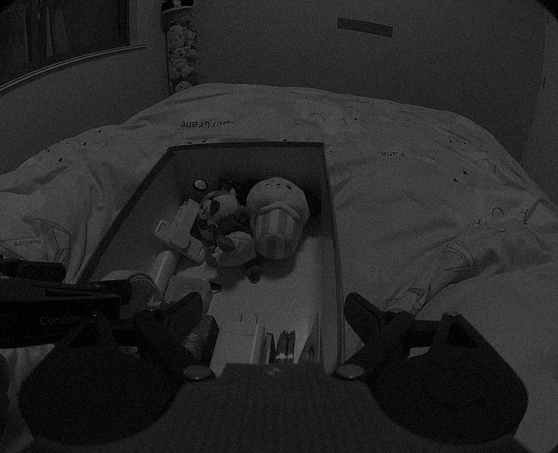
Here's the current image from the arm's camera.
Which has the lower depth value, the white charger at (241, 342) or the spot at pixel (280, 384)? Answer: The spot at pixel (280, 384).
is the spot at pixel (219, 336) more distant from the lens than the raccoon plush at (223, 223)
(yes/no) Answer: No.
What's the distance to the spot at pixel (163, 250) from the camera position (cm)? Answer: 31.9 centimetres.
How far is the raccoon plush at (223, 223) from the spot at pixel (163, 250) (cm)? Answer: 8.8 centimetres.
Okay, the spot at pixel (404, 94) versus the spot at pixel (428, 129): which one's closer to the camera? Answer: The spot at pixel (428, 129).
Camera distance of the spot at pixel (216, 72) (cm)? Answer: 192.7 centimetres.
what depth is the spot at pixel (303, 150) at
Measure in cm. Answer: 33.3 centimetres.
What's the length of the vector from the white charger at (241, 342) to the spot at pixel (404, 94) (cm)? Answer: 219.1 centimetres.
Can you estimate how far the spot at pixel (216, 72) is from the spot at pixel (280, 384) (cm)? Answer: 242.1 centimetres.
